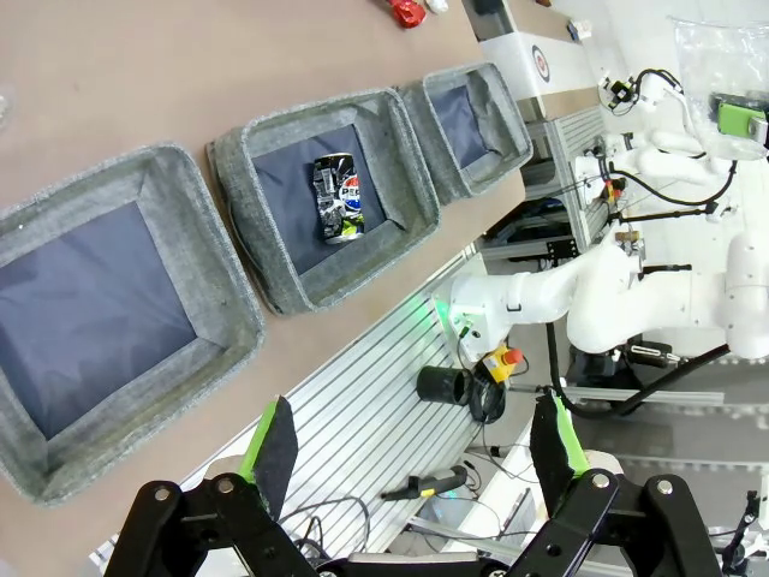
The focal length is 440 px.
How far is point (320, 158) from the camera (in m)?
0.532
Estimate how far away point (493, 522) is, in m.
0.914
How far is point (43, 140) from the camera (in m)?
0.312
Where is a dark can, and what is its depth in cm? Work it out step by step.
Position in the image: (334, 177)
Opposite edges: (331, 155), (346, 241)
Size in pixels = √((346 − 331)² + (241 − 155)²) = 87 px
Physical size ≈ 11.1 cm
Distance = focal length × physical size ÷ size in pixels = 440 × 11.1 ÷ 87 = 56.1 cm
